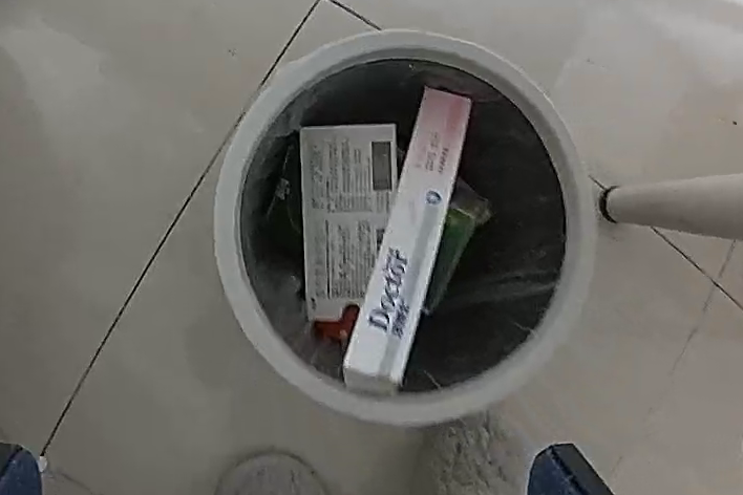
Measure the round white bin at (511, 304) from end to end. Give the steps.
Real span: about 24.1 cm
Edges: (323, 49), (484, 409)
Span in pixels = sqrt((484 - 323)^2 + (409 - 49)^2) = 394 px
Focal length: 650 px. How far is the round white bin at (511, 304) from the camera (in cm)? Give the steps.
Distance = focal length * real span / span in pixels = 650 * 24.1 / 394 = 39.8 cm
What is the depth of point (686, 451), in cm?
66.0
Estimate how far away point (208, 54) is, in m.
0.616
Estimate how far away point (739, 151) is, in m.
0.640
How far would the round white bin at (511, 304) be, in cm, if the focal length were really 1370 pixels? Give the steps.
Distance = focal length * real span / span in pixels = 1370 * 24.1 / 394 = 83.8 cm
